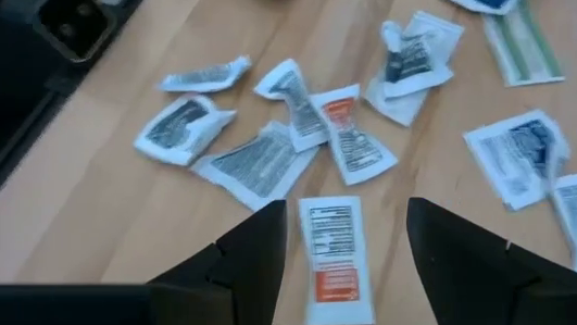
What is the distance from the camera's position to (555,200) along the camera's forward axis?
173 millimetres

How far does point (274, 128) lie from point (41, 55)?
0.609ft

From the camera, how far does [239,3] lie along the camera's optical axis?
262 millimetres

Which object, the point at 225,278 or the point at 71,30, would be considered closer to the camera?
the point at 225,278

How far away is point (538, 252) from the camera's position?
0.545 feet

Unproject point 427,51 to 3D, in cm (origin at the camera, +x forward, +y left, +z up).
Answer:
(21.3, -8.7, 6.9)

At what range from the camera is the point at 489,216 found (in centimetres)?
17.6

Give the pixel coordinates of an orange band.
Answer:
[334, 262]

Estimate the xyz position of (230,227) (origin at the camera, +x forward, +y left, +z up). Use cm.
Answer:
(19.5, 3.1, -3.5)

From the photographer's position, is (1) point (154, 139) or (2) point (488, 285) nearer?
(2) point (488, 285)

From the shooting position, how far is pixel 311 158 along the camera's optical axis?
0.202m

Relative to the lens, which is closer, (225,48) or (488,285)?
(488,285)

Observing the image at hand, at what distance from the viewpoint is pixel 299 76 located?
0.218 metres

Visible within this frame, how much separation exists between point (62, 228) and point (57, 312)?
0.200 m

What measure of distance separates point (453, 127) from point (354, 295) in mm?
109

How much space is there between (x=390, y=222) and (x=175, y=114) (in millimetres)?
143

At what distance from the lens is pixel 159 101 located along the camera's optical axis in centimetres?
23.5

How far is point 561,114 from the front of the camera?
0.630 ft
